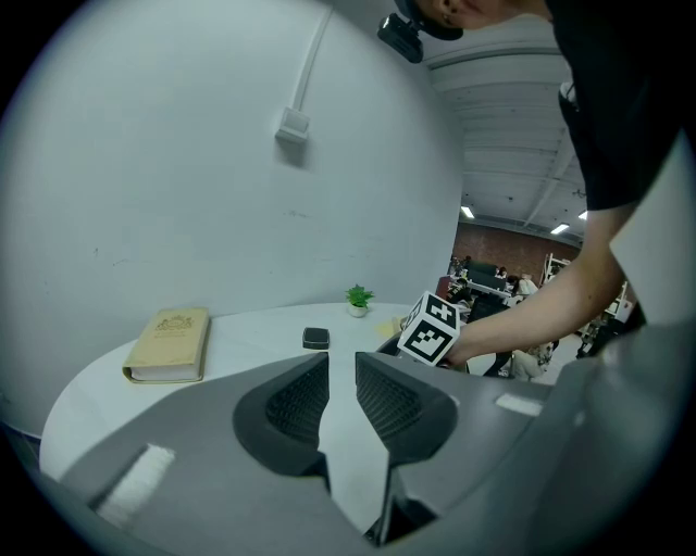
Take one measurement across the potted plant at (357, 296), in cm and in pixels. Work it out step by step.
Physical size ≈ 10.2 cm
Opposite edges: (351, 314), (362, 287)
Size in pixels = √((362 - 351)² + (314 - 287)²) = 29 px
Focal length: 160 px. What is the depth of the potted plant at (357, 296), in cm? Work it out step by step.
Distance from the camera = focal length · physical size / size in pixels = 160 · 10.2 / 29 = 56.3 cm
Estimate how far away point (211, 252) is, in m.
0.368
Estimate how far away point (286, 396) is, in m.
0.068
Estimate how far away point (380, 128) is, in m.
0.597
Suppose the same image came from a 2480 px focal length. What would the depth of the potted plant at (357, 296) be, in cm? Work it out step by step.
Distance from the camera = focal length · physical size / size in pixels = 2480 · 10.2 / 29 = 872.3 cm
